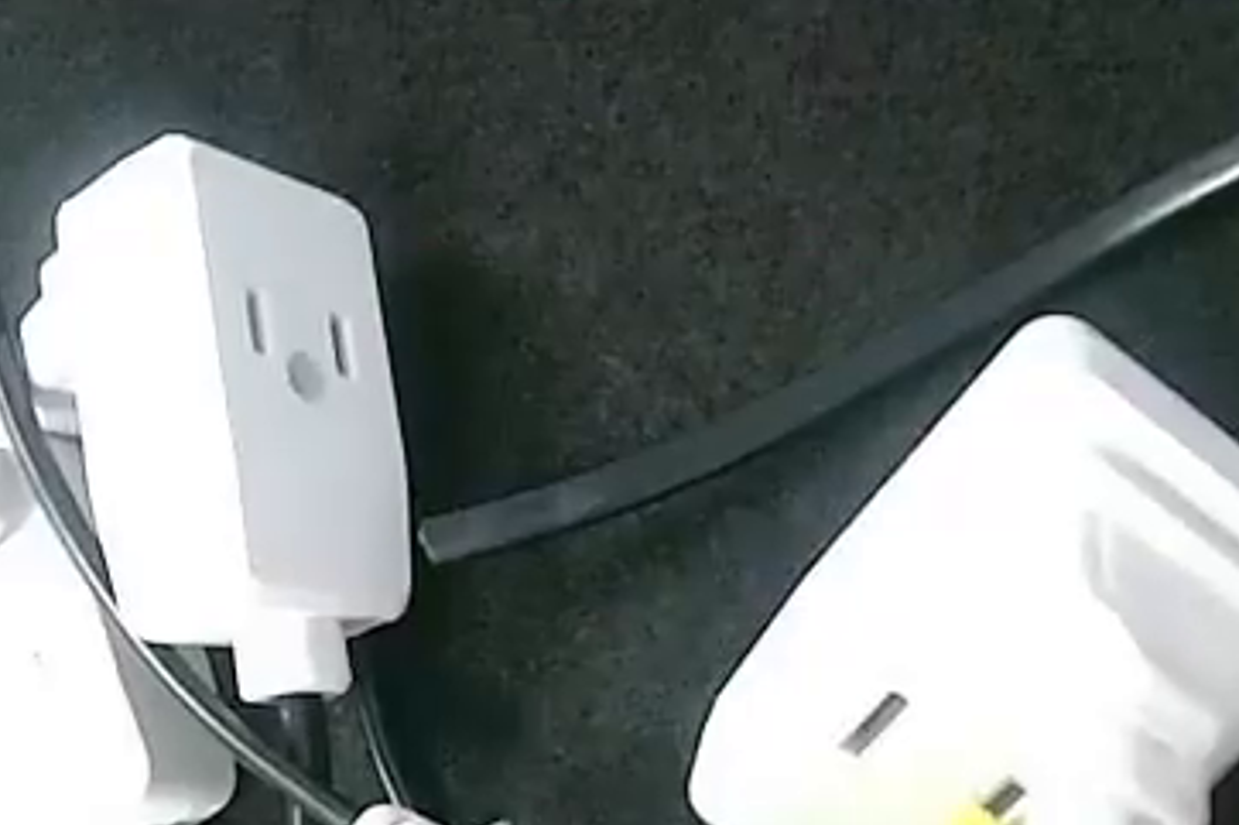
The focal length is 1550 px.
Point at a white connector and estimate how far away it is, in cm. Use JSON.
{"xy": [207, 323], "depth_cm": 14.8}
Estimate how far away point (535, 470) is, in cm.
17.5
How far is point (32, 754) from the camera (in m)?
0.175
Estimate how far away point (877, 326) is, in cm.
16.0
